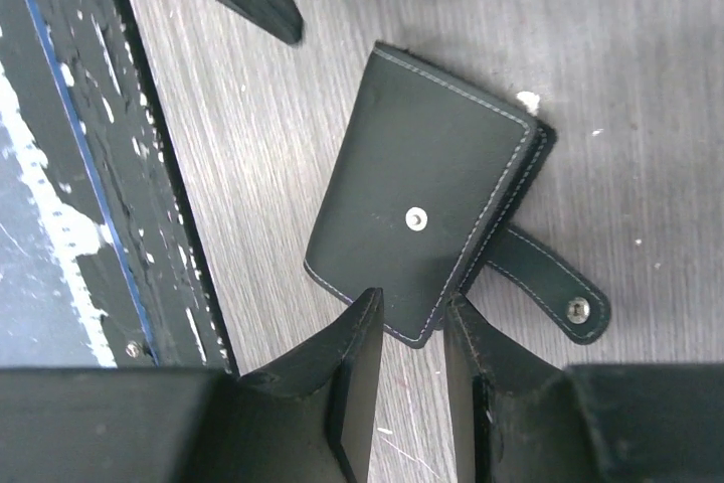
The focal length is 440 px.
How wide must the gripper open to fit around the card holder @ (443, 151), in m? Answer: 0.073 m
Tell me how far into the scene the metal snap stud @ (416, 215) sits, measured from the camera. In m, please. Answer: 0.167 m
